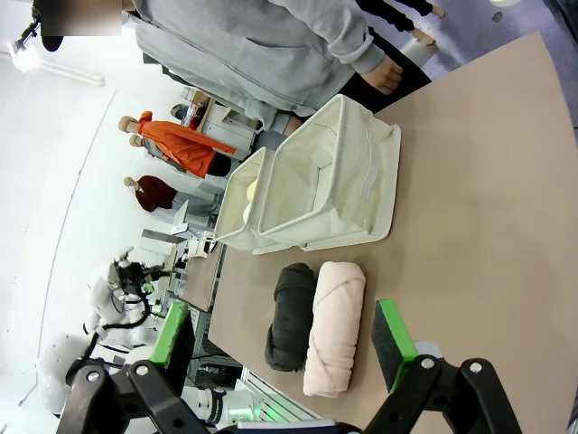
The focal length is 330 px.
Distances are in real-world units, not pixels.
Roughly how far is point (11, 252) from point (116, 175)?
1.98m

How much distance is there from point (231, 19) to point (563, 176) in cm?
64.8

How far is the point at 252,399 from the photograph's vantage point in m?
1.01

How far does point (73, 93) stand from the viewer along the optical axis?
413.9cm

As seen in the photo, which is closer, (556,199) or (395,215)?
(556,199)

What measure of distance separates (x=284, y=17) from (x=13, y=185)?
190.10 inches

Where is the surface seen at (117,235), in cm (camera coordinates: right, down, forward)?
(-249.2, 17.5, 429.2)

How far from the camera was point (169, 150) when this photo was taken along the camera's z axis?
2.59 m

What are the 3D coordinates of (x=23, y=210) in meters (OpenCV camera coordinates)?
(-3.719, -0.184, 3.480)

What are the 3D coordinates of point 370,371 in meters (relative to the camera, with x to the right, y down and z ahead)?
(0.121, 0.222, 0.449)

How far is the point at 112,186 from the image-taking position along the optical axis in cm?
436.6

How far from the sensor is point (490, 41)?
4.047 ft

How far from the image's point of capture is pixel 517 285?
0.972 feet

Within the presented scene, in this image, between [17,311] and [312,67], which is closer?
[312,67]

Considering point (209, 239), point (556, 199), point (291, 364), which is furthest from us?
point (209, 239)

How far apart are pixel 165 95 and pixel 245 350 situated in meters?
5.19

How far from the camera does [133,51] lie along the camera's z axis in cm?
389.8

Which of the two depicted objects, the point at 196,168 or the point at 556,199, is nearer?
the point at 556,199

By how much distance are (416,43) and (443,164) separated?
1.66 metres

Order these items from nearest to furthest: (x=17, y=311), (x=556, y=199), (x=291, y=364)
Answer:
(x=556, y=199) → (x=291, y=364) → (x=17, y=311)

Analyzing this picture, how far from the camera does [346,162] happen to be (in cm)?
48.1

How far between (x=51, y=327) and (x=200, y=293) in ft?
9.87

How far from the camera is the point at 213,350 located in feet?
6.82
